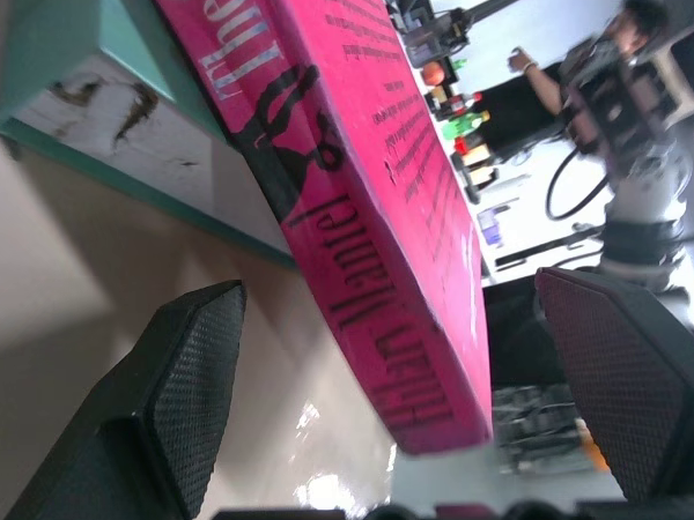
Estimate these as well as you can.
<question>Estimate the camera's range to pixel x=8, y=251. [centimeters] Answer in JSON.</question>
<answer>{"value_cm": 8.3}</answer>
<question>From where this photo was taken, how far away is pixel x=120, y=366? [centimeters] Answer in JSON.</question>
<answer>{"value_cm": 6.8}</answer>
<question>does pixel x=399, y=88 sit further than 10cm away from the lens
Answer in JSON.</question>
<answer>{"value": true}</answer>
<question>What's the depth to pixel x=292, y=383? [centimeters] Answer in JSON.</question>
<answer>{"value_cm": 16.1}</answer>
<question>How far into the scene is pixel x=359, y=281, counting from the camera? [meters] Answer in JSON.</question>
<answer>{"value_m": 0.097}</answer>
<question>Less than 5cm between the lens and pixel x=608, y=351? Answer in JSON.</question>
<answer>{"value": false}</answer>
